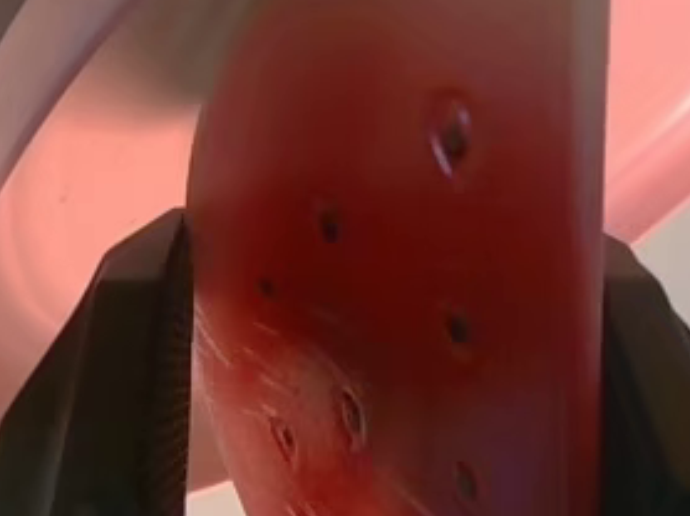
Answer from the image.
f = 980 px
Operator: Which one is more in the foreground, the point at (465, 164) or the point at (281, 395)?
Robot: the point at (465, 164)
Operator: Please tell me the depth of the point at (639, 487) as seen from the camera.
Robot: about 9.3 cm
Operator: distance camera the watermelon wedge at (420, 259)
Robot: about 10.2 cm
Operator: Could you estimate how far the point at (380, 3) is from the camera?
Robot: about 9.8 cm
Operator: Distance between the point at (281, 395) and the watermelon wedge at (420, 259) please
Robot: about 2.8 cm
Operator: The point at (75, 499) — depth?
Robot: about 8.2 cm
